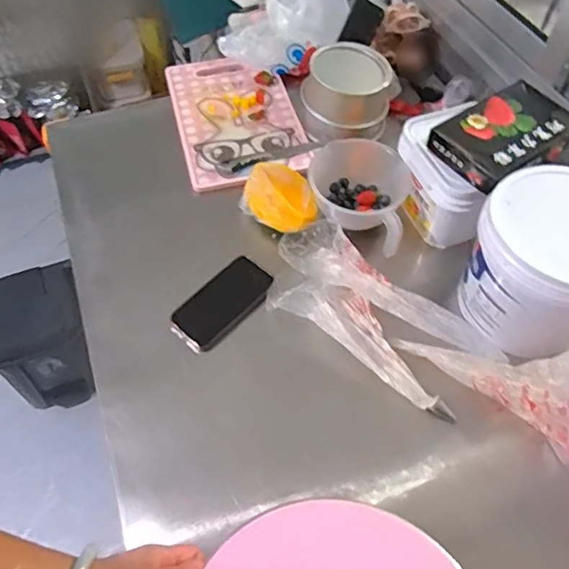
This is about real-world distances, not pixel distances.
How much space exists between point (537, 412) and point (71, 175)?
85.1cm

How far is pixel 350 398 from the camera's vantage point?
2.591ft

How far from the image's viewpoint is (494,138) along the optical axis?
79.4 centimetres

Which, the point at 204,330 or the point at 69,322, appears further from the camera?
the point at 69,322

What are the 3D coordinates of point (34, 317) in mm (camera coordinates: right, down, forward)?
(-580, 77, 1304)

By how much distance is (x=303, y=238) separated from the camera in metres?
0.869

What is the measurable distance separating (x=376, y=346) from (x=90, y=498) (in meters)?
0.955

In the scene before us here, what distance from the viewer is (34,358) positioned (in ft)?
4.208

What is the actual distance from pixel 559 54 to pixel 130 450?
868 millimetres

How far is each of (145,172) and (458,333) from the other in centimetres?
58.8

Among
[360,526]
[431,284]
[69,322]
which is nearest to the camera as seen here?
[360,526]

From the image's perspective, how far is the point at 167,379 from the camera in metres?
0.791

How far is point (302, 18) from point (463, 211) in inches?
23.09

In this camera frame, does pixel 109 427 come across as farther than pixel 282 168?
No

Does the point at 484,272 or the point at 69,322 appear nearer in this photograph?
the point at 484,272

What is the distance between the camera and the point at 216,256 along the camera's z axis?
88.9 centimetres

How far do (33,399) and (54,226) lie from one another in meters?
0.576

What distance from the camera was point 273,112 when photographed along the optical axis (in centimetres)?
106.9

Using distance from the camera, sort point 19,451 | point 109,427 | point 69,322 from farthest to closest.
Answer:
point 19,451, point 69,322, point 109,427

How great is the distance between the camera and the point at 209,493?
0.755 metres

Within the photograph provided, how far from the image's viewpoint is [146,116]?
3.668ft

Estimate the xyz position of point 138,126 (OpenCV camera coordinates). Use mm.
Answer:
(-285, -308, 1089)

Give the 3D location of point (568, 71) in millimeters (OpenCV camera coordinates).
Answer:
(440, -330, 882)
